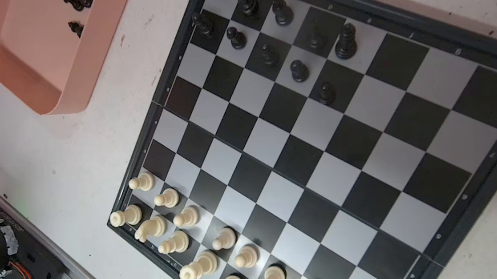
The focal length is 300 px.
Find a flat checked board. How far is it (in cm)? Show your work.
Location: (337, 169)
Edges: (173, 46), (460, 241)
Span in pixels = √((460 − 173)² + (241 − 46)²) = 347 px
Physical span ≈ 24.7 cm
Depth = focal length × physical span ÷ span in pixels = 300 × 24.7 ÷ 347 = 21.4 cm
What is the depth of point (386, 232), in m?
0.201
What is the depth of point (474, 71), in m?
0.179
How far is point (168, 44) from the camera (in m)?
0.284
